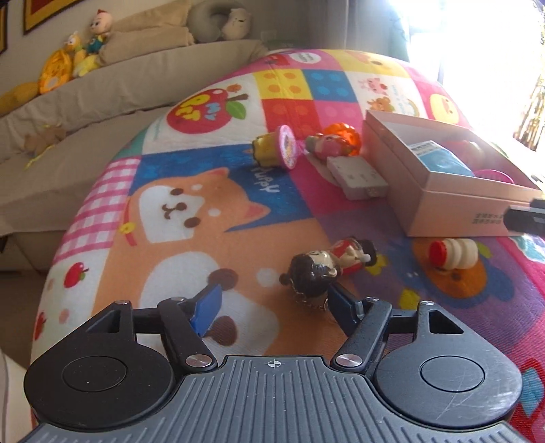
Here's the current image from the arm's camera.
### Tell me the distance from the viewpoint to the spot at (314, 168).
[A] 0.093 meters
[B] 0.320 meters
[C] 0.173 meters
[B] 0.320 meters

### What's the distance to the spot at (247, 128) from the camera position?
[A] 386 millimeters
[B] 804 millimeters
[A] 386 millimeters

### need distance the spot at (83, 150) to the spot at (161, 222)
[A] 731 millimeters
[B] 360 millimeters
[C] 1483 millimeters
[A] 731 millimeters

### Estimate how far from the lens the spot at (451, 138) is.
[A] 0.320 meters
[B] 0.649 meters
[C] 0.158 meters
[A] 0.320 meters

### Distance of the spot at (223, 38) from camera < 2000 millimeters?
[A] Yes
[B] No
[A] Yes

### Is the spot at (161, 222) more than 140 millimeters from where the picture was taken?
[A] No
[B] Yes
[B] Yes

